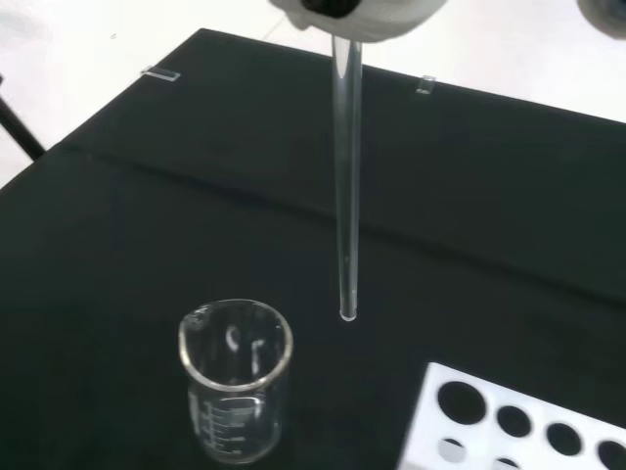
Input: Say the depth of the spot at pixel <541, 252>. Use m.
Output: ~0.60 metres
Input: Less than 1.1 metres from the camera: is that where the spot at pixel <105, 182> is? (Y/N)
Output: Y
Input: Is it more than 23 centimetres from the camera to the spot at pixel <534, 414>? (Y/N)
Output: Y
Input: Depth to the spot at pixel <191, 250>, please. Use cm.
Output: ~56 centimetres
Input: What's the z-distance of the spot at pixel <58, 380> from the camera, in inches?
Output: ~18 inches
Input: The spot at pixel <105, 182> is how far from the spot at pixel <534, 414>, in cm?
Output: ~46 centimetres
